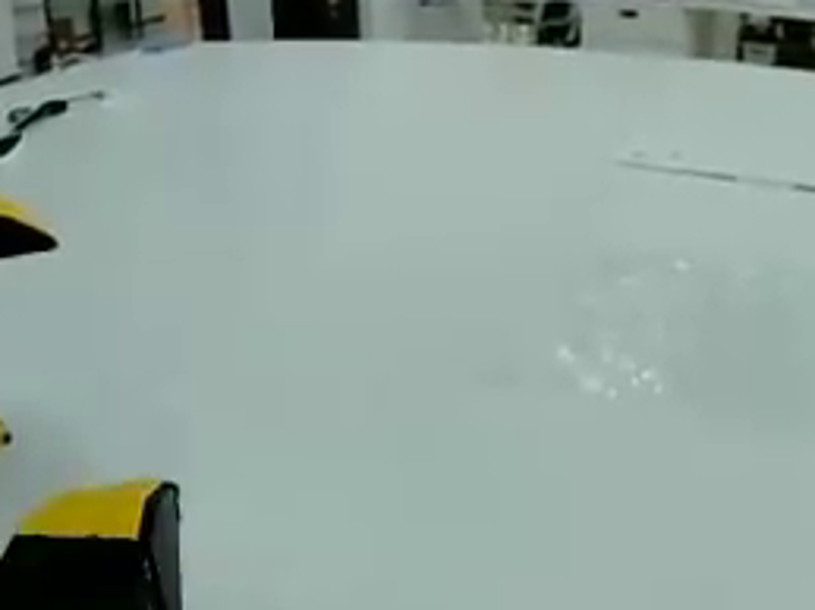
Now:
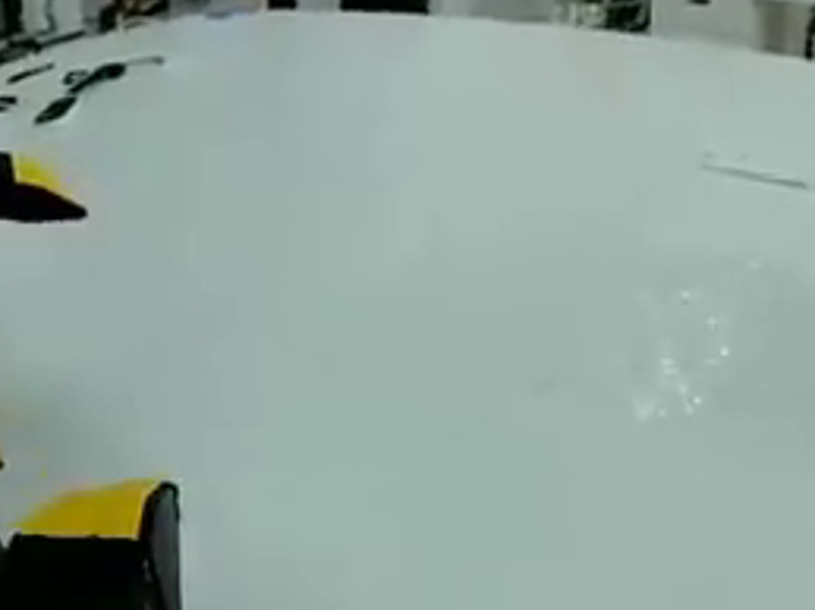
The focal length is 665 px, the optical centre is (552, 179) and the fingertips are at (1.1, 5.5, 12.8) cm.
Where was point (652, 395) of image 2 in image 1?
[607, 384]
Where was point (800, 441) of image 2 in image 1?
[752, 417]
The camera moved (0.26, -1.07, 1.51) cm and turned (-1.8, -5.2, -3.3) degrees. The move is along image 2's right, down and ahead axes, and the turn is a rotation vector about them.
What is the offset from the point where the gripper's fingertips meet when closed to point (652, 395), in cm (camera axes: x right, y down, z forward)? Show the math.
In image 1: (607, 384)
Lens distortion: too large to triangulate
Estimated depth ≈ 31.7 cm
Right of the camera ≈ 5.0 cm
Down from the camera ≈ 10.8 cm
From the fingertips = (right, down, depth) − fingertips = (5.0, 10.8, 31.7) − (1.1, 5.5, 12.8) = (3.9, 5.3, 18.9) cm
Between the fingers? no
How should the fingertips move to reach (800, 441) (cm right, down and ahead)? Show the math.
In image 1: (752, 417)
Lens distortion: too large to triangulate
Estimated depth ≈ 28.0 cm
Right of the camera ≈ 11.7 cm
Down from the camera ≈ 12.4 cm
From the fingertips = (right, down, depth) − fingertips = (11.7, 12.4, 28.0) − (1.1, 5.5, 12.8) = (10.6, 6.9, 15.2) cm
Between the fingers? no
